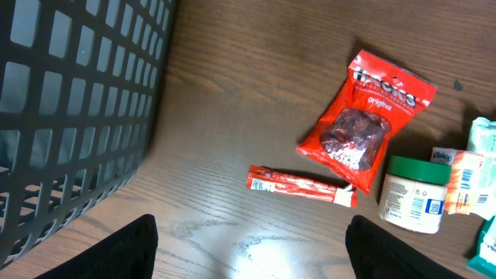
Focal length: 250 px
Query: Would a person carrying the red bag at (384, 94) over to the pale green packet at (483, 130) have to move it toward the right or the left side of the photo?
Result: right
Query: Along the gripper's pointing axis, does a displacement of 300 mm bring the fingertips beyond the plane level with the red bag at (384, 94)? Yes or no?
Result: Yes
